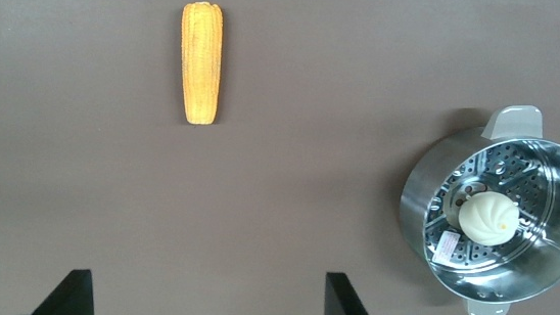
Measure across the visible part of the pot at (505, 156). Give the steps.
True span ≈ 25.7 cm
Edge pixels: (449, 136), (543, 290)
Span in pixels = √((543 − 449)² + (290 − 136)²) = 180 px
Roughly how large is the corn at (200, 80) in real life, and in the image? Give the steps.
True span ≈ 15.3 cm
Edge pixels: (199, 124), (203, 2)
Span in pixels = √((203 − 199)² + (124 − 2)²) = 122 px
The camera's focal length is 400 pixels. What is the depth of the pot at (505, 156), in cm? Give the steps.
Depth = focal length × true span / span in pixels = 400 × 25.7 / 180 = 57.1 cm
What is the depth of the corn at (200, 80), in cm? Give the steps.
Depth = focal length × true span / span in pixels = 400 × 15.3 / 122 = 50.2 cm
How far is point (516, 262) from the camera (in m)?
0.602
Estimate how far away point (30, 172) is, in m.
0.566
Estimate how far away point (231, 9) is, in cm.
52.2
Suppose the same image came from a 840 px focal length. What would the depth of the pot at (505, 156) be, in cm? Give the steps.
Depth = focal length × true span / span in pixels = 840 × 25.7 / 180 = 119.9 cm
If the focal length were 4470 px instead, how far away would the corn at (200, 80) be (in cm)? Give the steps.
Depth = focal length × true span / span in pixels = 4470 × 15.3 / 122 = 560.6 cm
